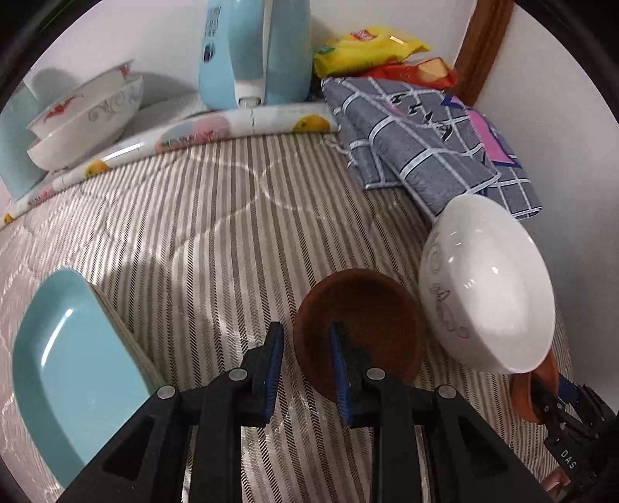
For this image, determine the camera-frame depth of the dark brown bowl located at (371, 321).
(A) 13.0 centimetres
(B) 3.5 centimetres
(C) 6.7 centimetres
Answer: (A)
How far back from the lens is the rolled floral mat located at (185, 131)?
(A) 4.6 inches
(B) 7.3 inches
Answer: (B)
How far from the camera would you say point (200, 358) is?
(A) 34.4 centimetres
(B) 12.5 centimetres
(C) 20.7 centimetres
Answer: (B)
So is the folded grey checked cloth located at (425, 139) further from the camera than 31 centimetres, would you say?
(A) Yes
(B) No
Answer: (B)
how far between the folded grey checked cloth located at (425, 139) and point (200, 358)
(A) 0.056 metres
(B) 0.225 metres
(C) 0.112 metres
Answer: (B)
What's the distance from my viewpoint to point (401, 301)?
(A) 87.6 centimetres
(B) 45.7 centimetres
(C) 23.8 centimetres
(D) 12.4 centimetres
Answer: (D)
